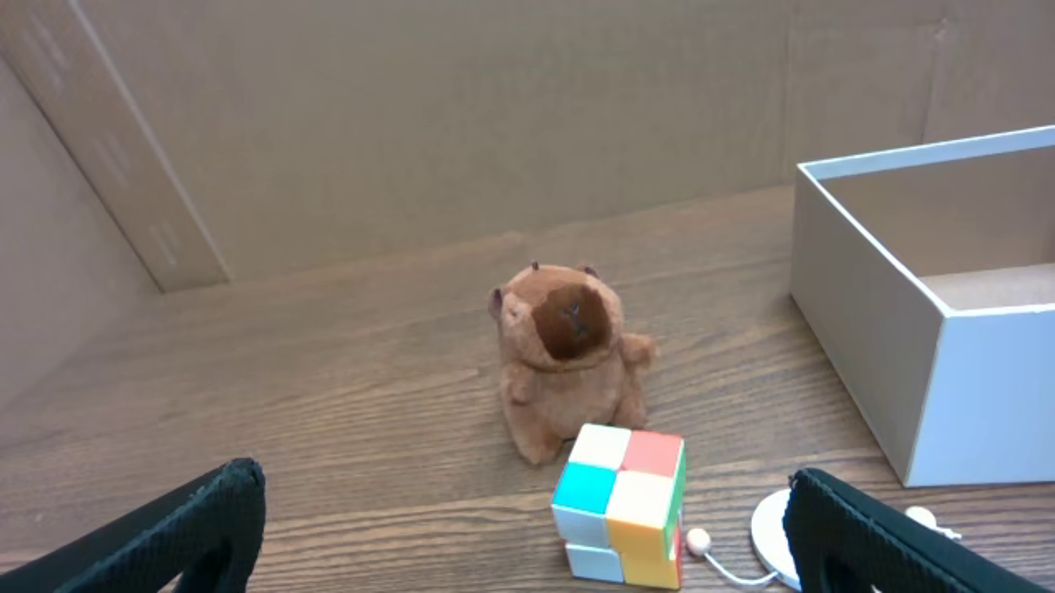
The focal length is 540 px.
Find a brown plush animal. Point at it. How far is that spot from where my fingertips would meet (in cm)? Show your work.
Where the fingertips would meet: pixel (524, 487), depth: about 9.5 cm
Brown plush animal: pixel (572, 361), depth: about 27.8 cm
Ahead = object depth - fingertip depth = 27.8 - 9.5 = 18.3 cm
Right of the fingertips: about 2.3 cm
Down from the fingertips: about -0.1 cm
Total distance = sqrt(ahead^2 + right^2 + down^2) = sqrt(18.3^2 + 2.3^2 + (-0.1)^2) = 18.4 cm
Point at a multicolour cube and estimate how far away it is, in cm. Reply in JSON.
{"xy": [620, 488], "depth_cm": 23.0}
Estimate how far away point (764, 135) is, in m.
0.561
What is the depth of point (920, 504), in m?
0.248
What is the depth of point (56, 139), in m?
0.575
